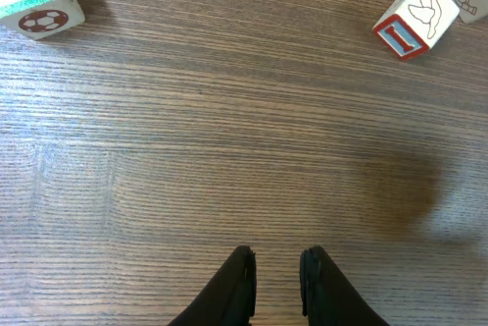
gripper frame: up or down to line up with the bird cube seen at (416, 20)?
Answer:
Up
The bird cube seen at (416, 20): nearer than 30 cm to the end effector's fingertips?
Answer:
Yep
